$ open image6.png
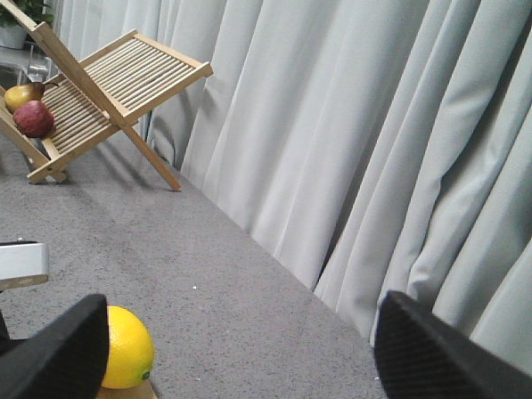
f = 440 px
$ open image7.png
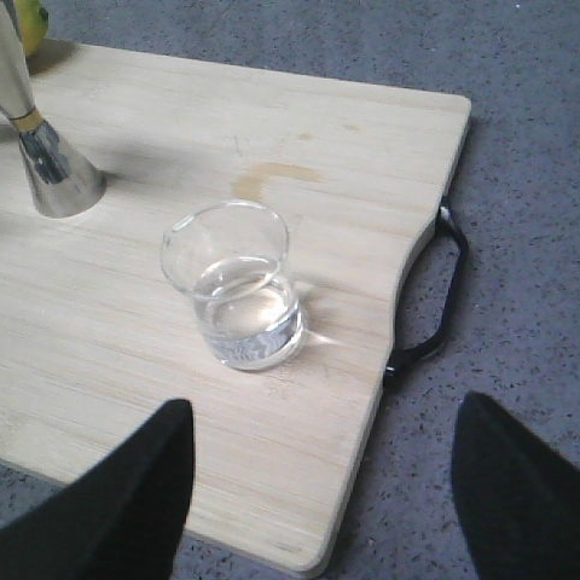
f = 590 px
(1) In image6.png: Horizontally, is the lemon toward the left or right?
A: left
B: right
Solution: A
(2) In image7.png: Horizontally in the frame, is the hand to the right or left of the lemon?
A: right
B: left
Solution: A
